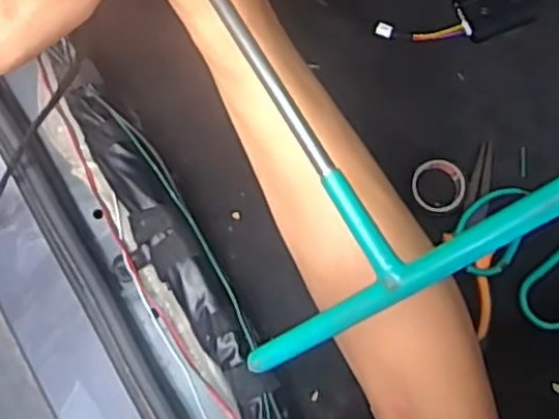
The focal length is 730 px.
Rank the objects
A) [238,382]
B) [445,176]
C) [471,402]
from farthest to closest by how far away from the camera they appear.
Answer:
[445,176] > [238,382] > [471,402]

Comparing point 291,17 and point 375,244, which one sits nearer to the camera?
point 375,244

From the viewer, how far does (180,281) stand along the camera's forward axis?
541 mm

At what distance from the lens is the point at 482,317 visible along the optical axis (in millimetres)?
569

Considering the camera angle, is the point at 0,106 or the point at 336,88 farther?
the point at 336,88

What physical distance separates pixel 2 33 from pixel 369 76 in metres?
0.412

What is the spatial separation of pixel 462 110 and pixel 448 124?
18mm

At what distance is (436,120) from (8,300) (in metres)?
0.380

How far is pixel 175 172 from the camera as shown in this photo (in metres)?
0.627

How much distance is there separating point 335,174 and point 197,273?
26.8 centimetres

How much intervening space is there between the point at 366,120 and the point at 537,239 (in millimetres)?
169

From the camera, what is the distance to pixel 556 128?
2.060 feet

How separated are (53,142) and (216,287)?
179 millimetres

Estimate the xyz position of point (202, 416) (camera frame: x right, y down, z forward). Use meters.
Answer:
(-0.057, 0.152, 0.542)

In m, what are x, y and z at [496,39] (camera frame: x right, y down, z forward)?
(0.189, -0.149, 0.630)

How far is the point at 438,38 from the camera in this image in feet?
2.066

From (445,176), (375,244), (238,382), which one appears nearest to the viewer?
(375,244)

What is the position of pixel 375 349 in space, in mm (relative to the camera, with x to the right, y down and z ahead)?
(52, 75, 398)

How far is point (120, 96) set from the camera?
2.067 ft

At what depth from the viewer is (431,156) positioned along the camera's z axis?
612 millimetres

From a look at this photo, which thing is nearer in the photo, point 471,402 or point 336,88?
point 471,402

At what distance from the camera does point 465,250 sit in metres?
0.273

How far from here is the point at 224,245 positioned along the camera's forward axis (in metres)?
0.618
